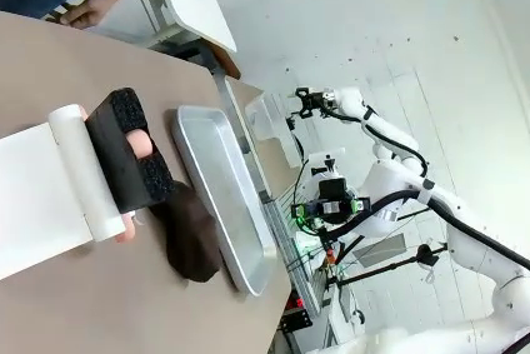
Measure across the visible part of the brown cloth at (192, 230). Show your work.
Real size ≈ 7.0 cm
Endpoints: (166, 240), (216, 222)
Apparent size = √((216 − 166)² + (240 − 222)²) = 53 px
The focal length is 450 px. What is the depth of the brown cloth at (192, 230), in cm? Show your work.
Depth = focal length × real size ÷ apparent size = 450 × 7.0 ÷ 53 = 59.4 cm
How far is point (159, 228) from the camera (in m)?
0.596
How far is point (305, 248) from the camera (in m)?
2.179
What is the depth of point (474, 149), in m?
3.304
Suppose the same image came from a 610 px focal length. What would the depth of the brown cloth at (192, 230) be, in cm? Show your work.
Depth = focal length × real size ÷ apparent size = 610 × 7.0 ÷ 53 = 80.6 cm
